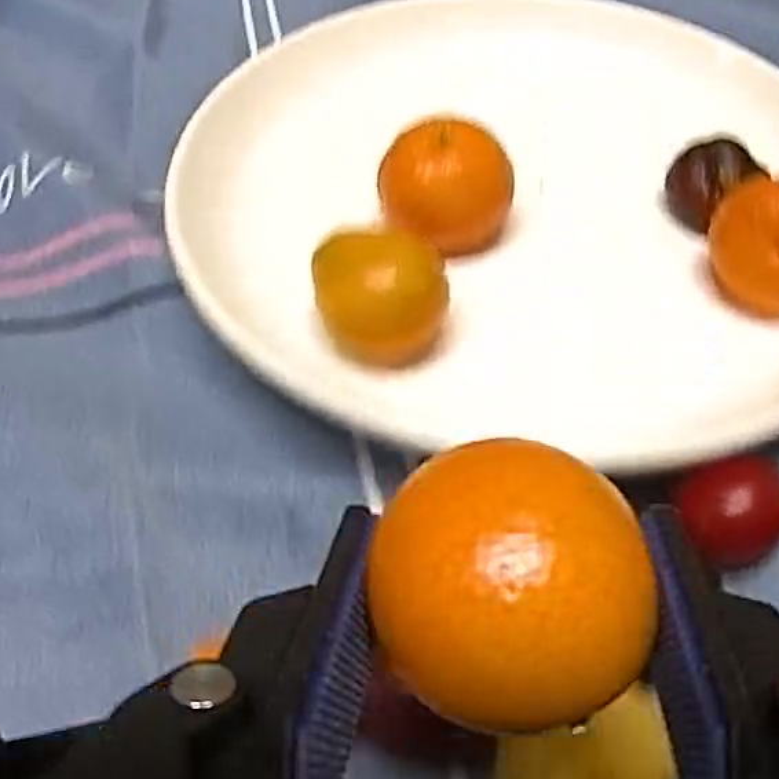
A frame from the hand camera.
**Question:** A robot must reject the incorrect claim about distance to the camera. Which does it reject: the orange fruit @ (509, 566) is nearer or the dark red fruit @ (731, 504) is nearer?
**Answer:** The dark red fruit is nearer

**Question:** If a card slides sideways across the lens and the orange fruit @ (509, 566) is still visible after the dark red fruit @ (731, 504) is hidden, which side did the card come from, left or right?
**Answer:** Right

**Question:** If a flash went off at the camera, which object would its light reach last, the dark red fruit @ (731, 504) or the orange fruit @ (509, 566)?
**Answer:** The dark red fruit

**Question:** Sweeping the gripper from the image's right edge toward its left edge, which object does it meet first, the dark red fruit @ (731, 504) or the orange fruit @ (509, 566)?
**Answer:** The dark red fruit

